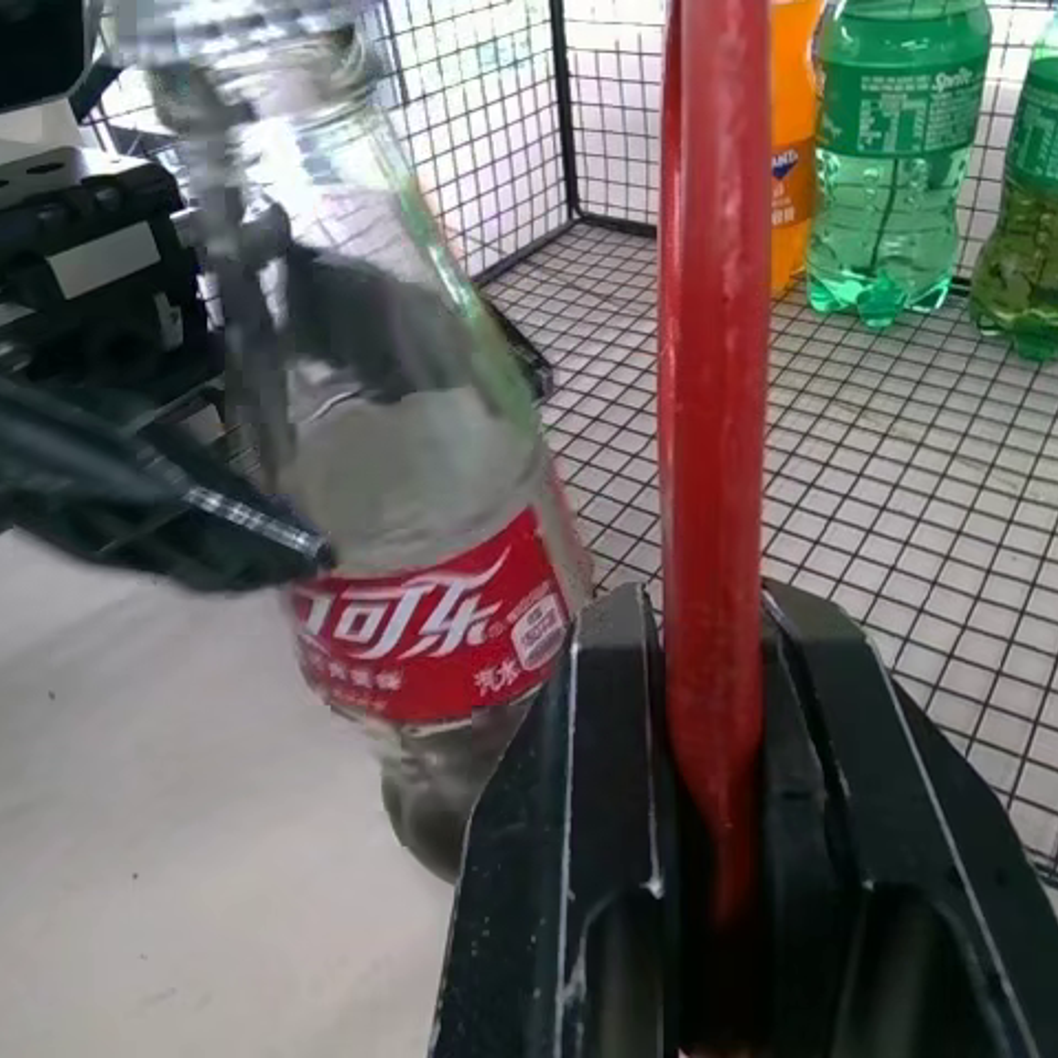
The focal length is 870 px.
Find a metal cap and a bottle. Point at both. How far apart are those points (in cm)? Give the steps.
Metal cap: at (155, 31), depth ≈ 10.5 cm
Bottle: at (904, 60), depth ≈ 29.7 cm
Difference in the image plane ≈ 18.9 cm
Depth difference = 29.7 - 10.5 = 19.2 cm
Total distance = √(difference in the image plane² + depth difference²) = √(18.9² + 19.2²) = 26.9 cm
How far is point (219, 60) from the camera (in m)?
0.106
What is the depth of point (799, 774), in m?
0.061
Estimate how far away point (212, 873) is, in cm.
20.9
